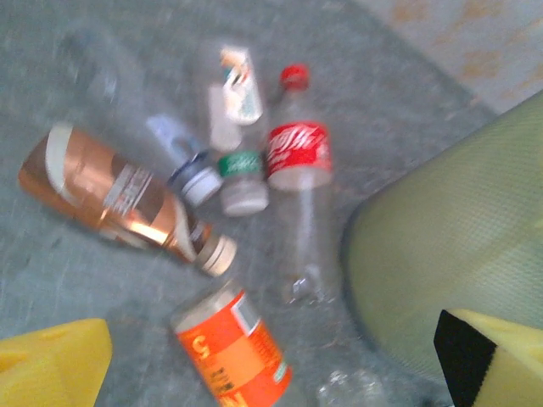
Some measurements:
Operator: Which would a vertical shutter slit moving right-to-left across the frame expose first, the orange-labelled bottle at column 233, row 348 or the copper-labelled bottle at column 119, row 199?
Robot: The orange-labelled bottle.
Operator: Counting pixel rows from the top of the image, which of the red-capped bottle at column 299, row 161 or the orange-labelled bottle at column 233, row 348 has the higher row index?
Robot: The orange-labelled bottle.
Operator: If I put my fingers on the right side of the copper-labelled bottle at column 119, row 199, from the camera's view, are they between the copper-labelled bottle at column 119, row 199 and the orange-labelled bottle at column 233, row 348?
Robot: Yes.
